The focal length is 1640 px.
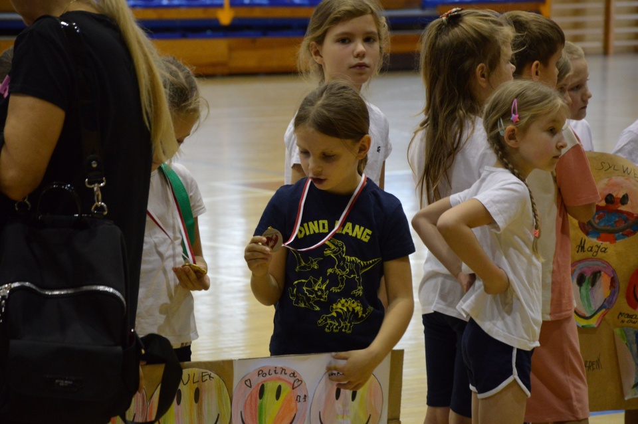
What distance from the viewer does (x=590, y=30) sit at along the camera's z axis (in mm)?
44344

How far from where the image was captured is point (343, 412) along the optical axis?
3.93 meters

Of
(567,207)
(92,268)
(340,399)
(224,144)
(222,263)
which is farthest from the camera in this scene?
(224,144)

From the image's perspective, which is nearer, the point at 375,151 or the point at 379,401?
the point at 379,401

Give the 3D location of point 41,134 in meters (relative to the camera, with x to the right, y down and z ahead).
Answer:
(-0.47, -0.13, 2.78)

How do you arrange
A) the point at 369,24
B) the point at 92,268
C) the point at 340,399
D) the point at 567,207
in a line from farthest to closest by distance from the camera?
1. the point at 369,24
2. the point at 567,207
3. the point at 340,399
4. the point at 92,268

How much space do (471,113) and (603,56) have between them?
40.6 m

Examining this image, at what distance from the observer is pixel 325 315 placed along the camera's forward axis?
3971 mm

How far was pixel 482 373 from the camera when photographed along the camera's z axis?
13.1 ft

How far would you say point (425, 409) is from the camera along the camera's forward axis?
19.9ft

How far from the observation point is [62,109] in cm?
283

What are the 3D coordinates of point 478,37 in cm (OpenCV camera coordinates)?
(45, -49, 460)

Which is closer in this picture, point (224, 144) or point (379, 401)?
point (379, 401)

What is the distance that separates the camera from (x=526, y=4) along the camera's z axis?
128 feet

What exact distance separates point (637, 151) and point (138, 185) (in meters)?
3.47

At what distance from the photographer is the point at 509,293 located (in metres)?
4.04

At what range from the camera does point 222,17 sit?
3544cm

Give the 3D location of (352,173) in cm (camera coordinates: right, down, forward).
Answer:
(9, -10, 414)

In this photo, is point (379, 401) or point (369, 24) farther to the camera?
point (369, 24)

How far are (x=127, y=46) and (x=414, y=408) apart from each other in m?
3.25

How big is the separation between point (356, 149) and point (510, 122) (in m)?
0.40

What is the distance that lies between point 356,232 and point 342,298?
6.9 inches

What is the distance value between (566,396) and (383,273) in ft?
2.44
